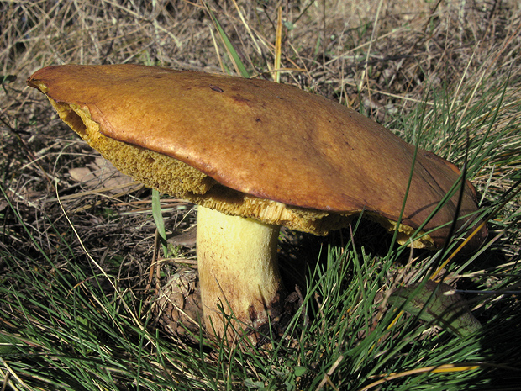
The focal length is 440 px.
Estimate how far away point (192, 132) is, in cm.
8.6
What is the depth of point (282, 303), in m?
0.131
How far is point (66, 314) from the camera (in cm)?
12.6
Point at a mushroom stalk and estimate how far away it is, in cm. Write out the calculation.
Pixel: (237, 270)
Endpoints: (230, 216), (245, 330)
Size in pixels = √((245 - 230)² + (330 - 216)²) = 115 px
True size ≈ 3.3 cm
Distance = focal length · true size / size in pixels = 440 · 3.3 / 115 = 12.6 cm
